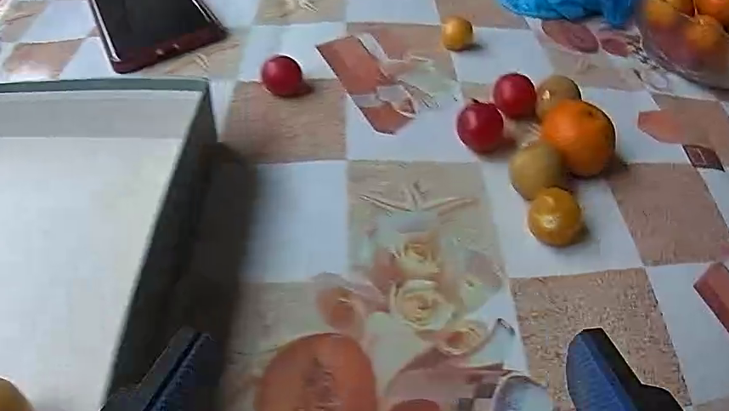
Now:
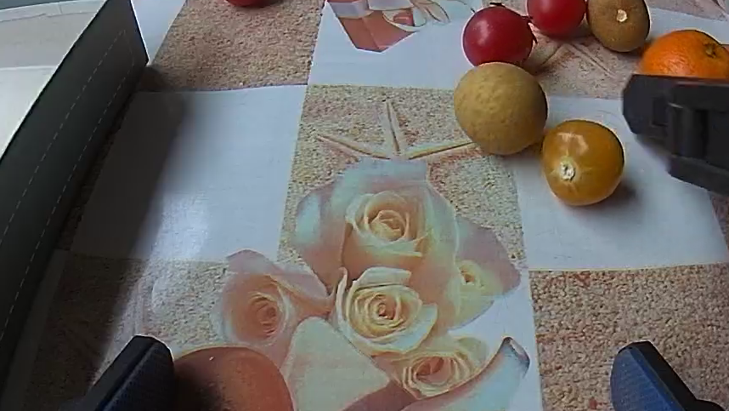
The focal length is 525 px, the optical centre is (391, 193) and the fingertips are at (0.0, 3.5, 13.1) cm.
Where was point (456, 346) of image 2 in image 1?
[468, 325]
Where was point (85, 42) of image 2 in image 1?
[194, 131]
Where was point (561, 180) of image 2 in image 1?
[543, 227]
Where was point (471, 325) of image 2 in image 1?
[476, 312]
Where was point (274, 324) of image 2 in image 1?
[353, 317]
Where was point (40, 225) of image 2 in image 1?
[166, 263]
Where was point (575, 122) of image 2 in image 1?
[539, 183]
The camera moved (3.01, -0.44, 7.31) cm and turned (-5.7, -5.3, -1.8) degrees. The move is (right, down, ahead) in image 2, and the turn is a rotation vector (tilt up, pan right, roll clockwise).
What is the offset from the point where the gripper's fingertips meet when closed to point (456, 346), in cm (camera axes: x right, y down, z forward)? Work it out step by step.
In image 1: (468, 325)
Lens distortion: small
With the camera's turn undone = (468, 325) rotated by (5.7, 5.3, 1.8) degrees = (513, 276)
Shift in y = 276 - 346 = -70 px
Pixels from centre = 276 - 193 = 83 px
Depth = (focal length * move down - pixels from centre * move ahead) / shift = (525 * (-0.44) - 83 * 7.31) / (-70) = (-231 - 606.73) / (-70) = -837.73 / (-70) = 12.0 cm
Right of the camera = (x - centre x) * depth / focal length = (456 - 391) * 12.0 / 525 = 1.5 cm
Down from the camera = (y - centre y) * depth / focal length = (346 - 193) * 12.0 / 525 = 3.5 cm
From the fingertips = (right, down, depth) - fingertips = (1.5, 3.5, 12.0) - (0.0, 3.5, 13.1) = (1.5, 0.0, -1.1) cm
Between the fingers? yes
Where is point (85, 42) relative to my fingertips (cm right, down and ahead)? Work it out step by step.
In image 1: (194, 131)
Lens distortion: too large to triangulate
Estimated depth: about 13.7 cm
Right of the camera: about -9.4 cm
Down from the camera: about -4.6 cm
From the fingertips = (right, down, depth) - fingertips = (-9.4, -4.6, 13.7) - (0.0, 3.5, 13.1) = (-9.4, -8.1, 0.6) cm
Between the fingers? no
